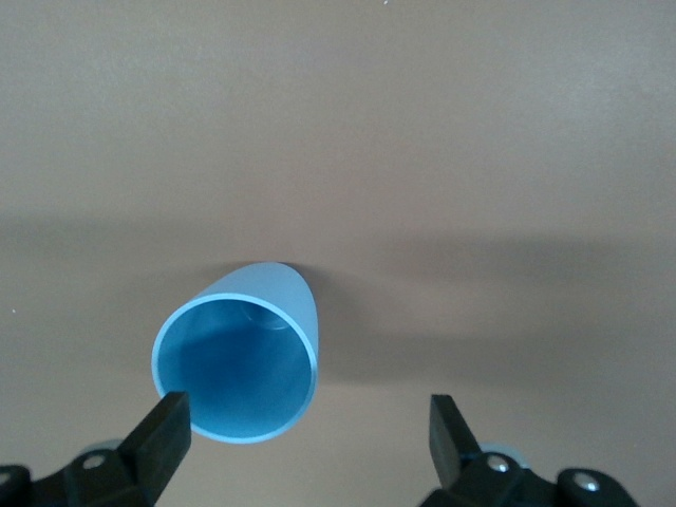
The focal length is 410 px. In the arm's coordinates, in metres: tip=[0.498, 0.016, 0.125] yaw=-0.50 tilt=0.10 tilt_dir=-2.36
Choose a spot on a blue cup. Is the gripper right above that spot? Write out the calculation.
Blue cup: pixel (238, 348)
Spot straight below the gripper: (319, 364)
Offset right in the picture ~ -0.058 m
Offset up in the picture ~ -0.023 m (measured parallel to the ground, though from here the point appears above the landing spot)
Picture right, in the arm's axes = (cos(yaw), sin(yaw)) = (cos(-0.50), sin(-0.50)) = (0.878, -0.479)
Picture up, in the arm's axes = (-sin(yaw), cos(yaw)) = (0.479, 0.878)
Move = offset right * picture right + offset up * picture up = -0.058 * (0.878, -0.479) + (-0.023) * (0.479, 0.878) = (-0.062, 0.008) m
New position = tip + move = (0.498, 0.016) + (-0.062, 0.008) = (0.436, 0.024) m
Length of the move = sqrt((-0.062)**2 + 0.008**2) = 0.063 m
Lined up (within 0.02 m)? 0.063 >= 0.02, so no
